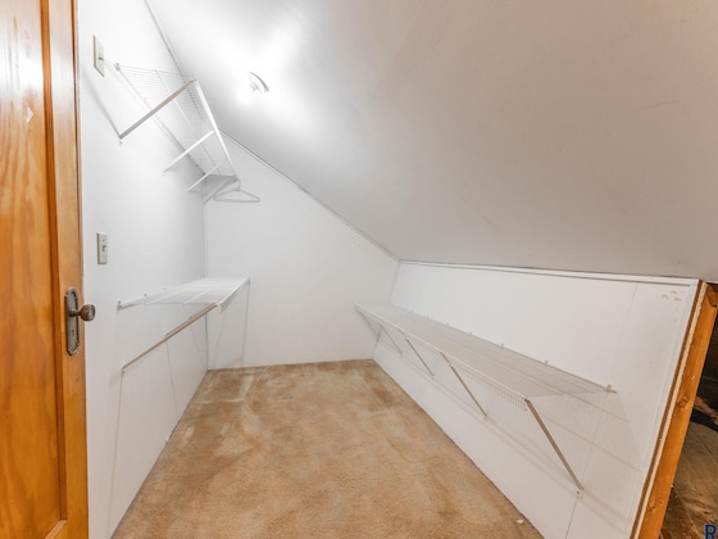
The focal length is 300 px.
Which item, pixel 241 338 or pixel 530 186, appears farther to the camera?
pixel 241 338

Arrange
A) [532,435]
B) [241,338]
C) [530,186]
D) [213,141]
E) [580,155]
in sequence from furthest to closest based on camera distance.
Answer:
[241,338], [213,141], [532,435], [530,186], [580,155]

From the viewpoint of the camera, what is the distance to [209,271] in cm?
273

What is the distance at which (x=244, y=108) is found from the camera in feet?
6.46

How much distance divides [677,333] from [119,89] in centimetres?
226

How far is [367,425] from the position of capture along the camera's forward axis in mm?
2078

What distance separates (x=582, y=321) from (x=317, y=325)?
89.4 inches

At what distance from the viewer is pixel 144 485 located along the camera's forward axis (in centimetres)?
146

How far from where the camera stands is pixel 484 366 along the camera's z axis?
1.35m

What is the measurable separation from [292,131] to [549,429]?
209 cm

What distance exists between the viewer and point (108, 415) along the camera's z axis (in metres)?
1.14

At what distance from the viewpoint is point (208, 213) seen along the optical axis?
8.77 feet

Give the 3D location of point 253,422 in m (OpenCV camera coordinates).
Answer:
(-0.72, 1.04, 2.04)

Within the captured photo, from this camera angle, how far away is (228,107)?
2.08 m

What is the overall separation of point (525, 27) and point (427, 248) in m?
1.72

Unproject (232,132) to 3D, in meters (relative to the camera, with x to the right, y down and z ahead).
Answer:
(-1.09, -1.18, 2.58)

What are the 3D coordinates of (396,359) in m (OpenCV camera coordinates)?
(0.34, 0.84, 2.81)

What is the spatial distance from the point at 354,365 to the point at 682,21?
302 cm

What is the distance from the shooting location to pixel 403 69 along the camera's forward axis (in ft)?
3.22

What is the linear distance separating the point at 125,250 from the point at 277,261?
5.49 ft

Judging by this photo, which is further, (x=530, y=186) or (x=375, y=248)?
(x=375, y=248)

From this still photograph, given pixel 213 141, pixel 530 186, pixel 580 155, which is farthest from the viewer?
pixel 213 141

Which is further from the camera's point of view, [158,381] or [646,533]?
[158,381]
